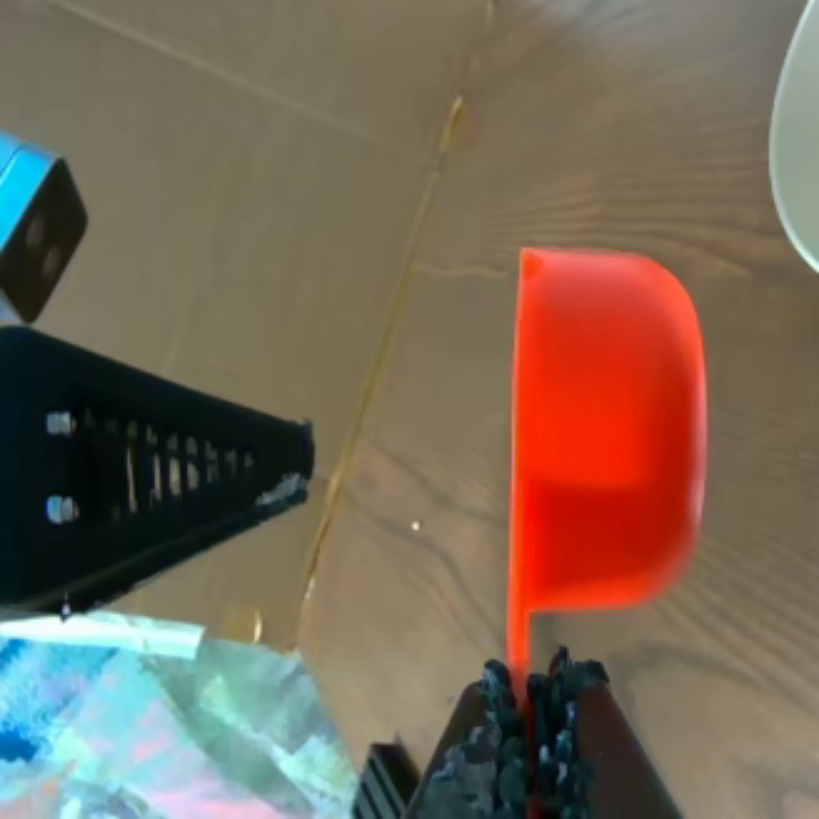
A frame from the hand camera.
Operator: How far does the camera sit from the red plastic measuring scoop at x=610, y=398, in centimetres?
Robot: Close to 9.4 centimetres.
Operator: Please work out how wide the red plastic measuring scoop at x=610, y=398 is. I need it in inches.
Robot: Looks like 0.9 inches.
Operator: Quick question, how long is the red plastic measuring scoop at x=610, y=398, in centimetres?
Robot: close to 4.4 centimetres
